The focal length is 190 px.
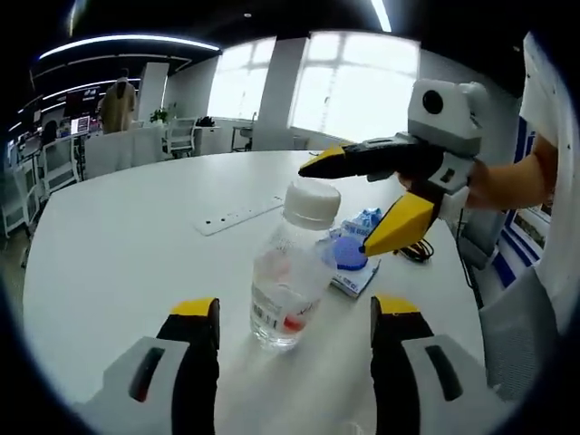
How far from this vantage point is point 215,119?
3563 mm

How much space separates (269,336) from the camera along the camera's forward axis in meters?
0.145

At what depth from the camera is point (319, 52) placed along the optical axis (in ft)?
6.958

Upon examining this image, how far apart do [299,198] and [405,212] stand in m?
0.060

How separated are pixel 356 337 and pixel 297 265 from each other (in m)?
0.169

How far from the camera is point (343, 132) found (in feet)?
7.894

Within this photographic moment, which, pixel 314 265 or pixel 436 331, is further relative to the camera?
pixel 436 331

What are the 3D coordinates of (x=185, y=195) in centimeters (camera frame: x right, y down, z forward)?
(-29.2, -5.4, 44.5)

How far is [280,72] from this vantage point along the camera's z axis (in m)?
2.486

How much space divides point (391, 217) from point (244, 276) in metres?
0.225

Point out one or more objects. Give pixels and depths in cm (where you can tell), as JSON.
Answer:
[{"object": "clear plastic bottle", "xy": [289, 281]}, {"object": "dark cable", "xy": [417, 249]}, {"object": "white table", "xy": [118, 245]}, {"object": "white power strip", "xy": [240, 216], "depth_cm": 41.1}]

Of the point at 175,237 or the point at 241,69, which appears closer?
the point at 175,237

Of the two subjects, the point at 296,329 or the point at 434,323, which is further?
the point at 434,323

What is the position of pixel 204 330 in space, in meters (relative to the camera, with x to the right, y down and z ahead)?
(-0.042, 0.053, 0.069)

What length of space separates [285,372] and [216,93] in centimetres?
479.5

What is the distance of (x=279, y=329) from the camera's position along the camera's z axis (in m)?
0.132

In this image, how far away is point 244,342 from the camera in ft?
0.558

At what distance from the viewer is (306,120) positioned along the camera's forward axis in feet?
8.618
